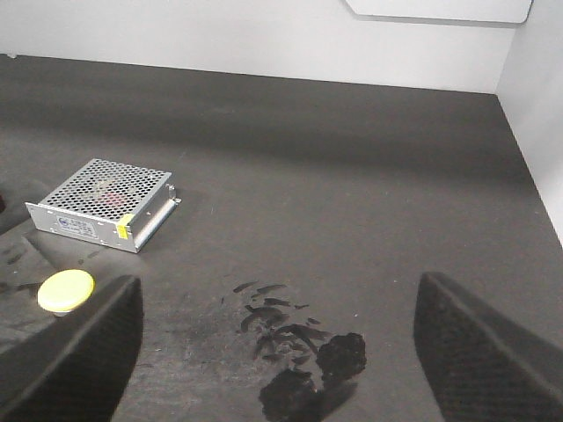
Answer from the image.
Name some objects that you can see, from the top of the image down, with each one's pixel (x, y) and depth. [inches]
1. silver metal power supply: [108, 203], 18.5 in
2. yellow round cap: [64, 291], 12.9 in

